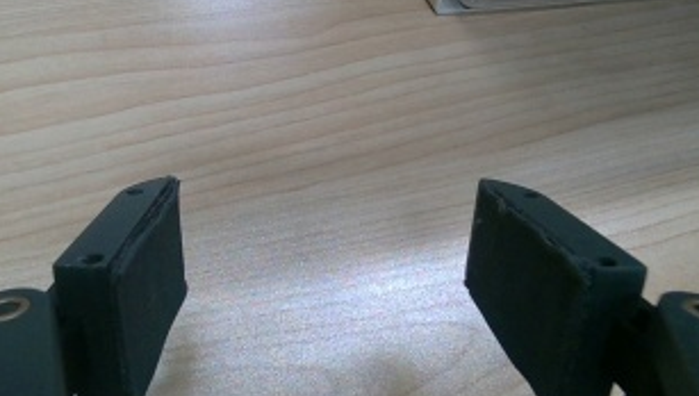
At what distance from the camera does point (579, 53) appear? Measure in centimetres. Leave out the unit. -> 21
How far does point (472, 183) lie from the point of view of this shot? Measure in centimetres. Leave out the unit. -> 16
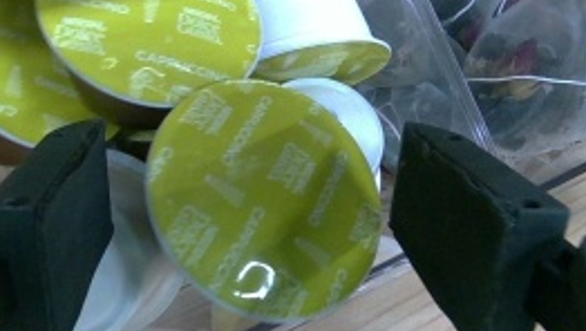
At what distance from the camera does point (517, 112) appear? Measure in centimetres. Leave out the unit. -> 16
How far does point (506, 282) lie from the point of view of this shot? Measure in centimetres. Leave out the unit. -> 8
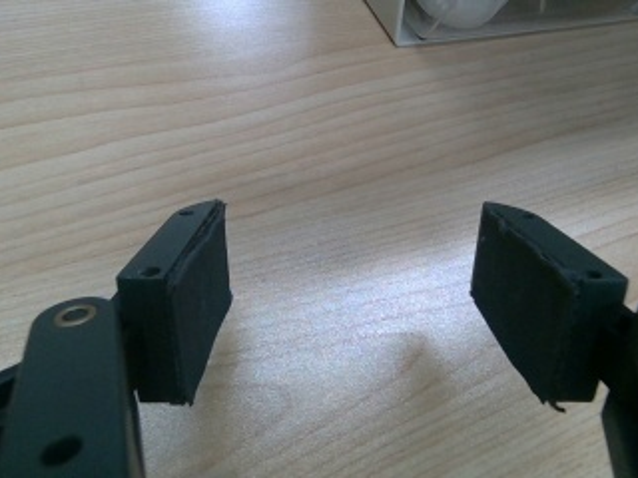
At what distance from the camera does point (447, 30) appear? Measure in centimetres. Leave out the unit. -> 19
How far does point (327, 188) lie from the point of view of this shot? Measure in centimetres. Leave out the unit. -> 15
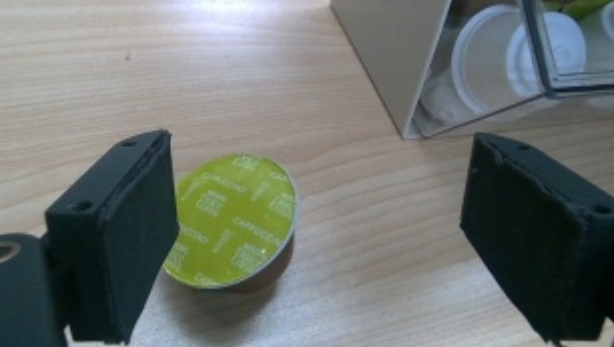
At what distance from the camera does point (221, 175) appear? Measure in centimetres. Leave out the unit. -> 16
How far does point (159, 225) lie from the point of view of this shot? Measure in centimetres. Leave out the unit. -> 10
